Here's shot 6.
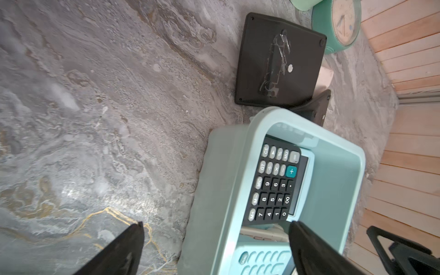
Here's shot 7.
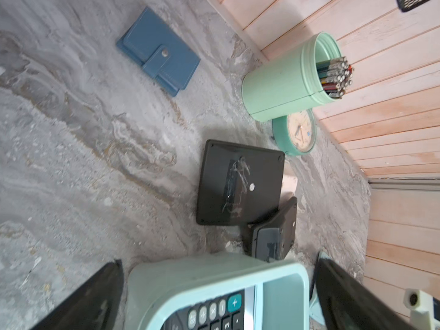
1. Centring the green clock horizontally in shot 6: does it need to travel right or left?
Left.
